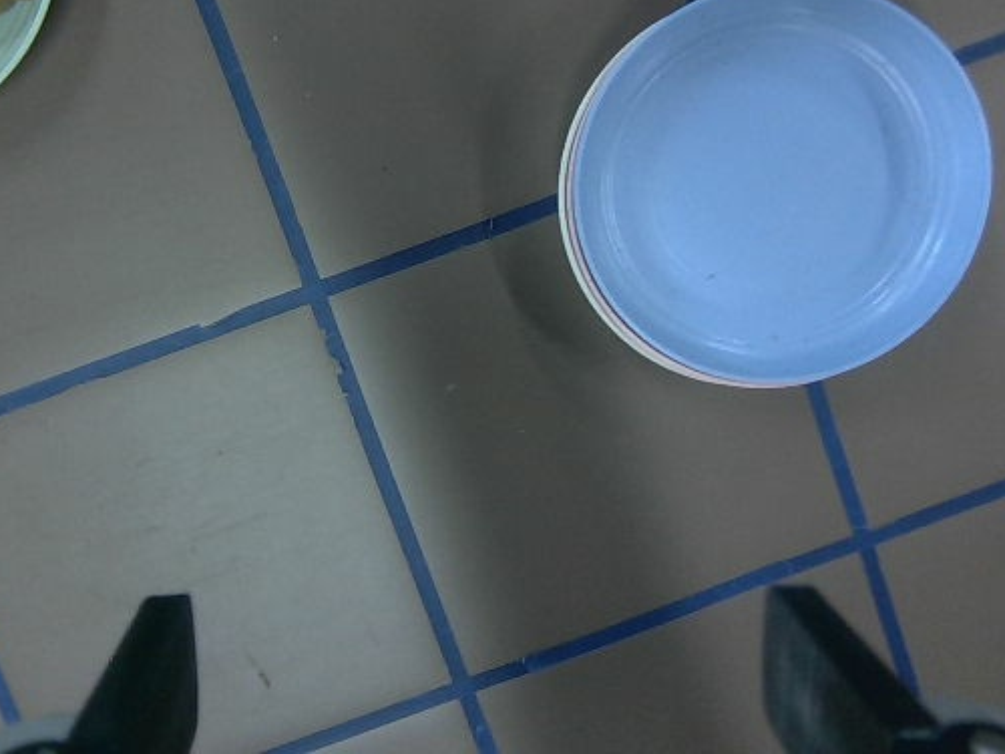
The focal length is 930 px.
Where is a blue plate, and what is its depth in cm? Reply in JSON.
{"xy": [782, 151], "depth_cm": 49.1}
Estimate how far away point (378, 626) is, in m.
0.520
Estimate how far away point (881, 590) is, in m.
0.528
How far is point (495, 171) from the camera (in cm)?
49.7
